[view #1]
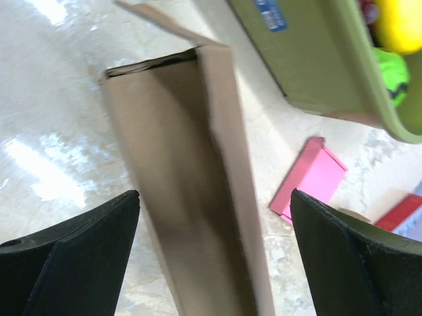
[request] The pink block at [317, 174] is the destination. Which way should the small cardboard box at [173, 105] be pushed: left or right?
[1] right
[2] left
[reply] 1
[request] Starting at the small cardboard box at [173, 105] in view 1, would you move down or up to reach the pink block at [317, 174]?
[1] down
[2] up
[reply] 1
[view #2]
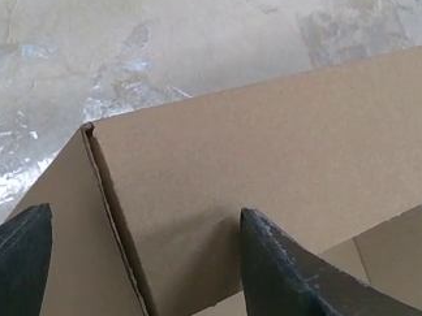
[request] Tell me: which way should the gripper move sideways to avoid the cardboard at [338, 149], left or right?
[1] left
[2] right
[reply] 1
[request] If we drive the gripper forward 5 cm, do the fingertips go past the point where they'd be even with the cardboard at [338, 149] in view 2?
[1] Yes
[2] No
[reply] 1
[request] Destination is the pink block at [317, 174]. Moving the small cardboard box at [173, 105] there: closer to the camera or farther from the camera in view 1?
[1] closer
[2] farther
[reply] 2
